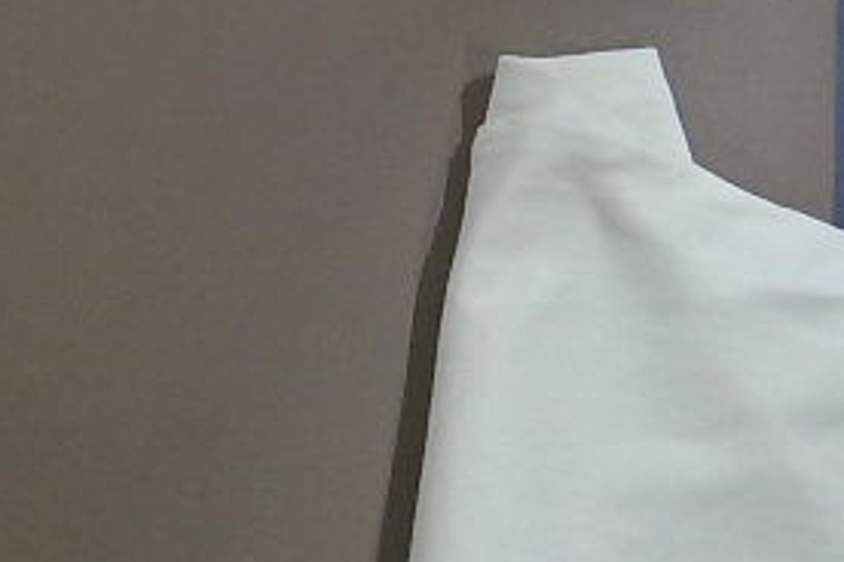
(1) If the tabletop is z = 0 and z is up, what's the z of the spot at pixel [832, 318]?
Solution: Its height is 0 millimetres.
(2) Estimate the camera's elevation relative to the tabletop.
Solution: It's 348 millimetres up.
